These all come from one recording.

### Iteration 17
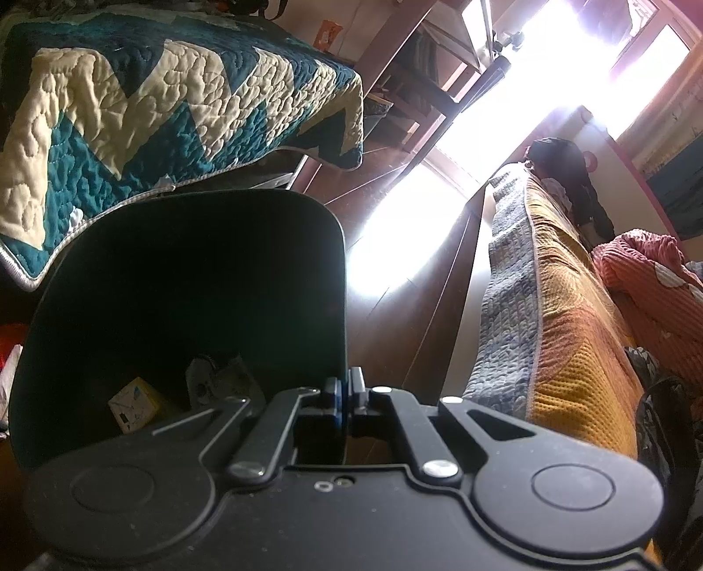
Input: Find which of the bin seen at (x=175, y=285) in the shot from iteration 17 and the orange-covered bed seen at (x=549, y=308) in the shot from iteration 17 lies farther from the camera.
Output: The orange-covered bed.
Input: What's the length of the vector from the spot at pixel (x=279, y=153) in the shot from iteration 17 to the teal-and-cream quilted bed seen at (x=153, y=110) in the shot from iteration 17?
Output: 47.2 cm.

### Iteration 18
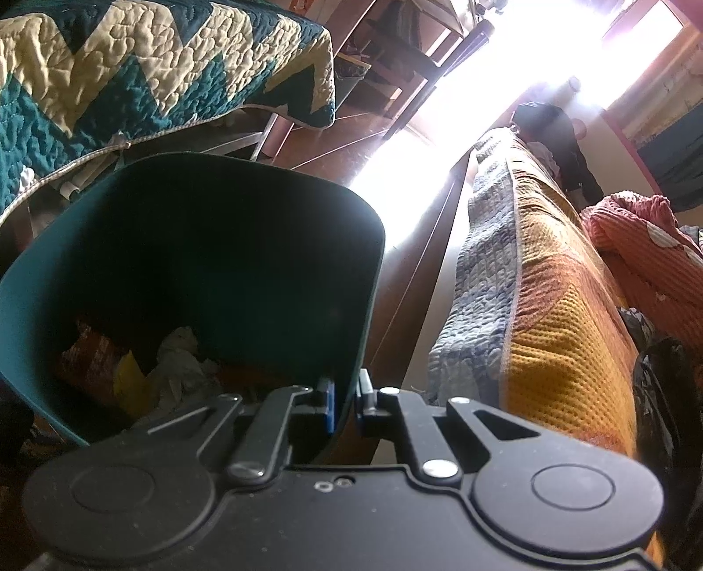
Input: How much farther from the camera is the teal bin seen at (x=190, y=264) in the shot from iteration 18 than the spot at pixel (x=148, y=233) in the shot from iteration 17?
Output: 5.7 cm.
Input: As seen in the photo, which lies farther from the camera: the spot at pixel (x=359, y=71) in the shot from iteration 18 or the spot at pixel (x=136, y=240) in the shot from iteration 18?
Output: The spot at pixel (x=359, y=71) in the shot from iteration 18.
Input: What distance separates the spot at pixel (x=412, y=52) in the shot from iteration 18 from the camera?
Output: 105.4 cm.
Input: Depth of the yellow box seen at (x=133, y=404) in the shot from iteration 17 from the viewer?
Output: 21.7 cm.
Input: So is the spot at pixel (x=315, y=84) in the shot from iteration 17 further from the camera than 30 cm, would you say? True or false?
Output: True.
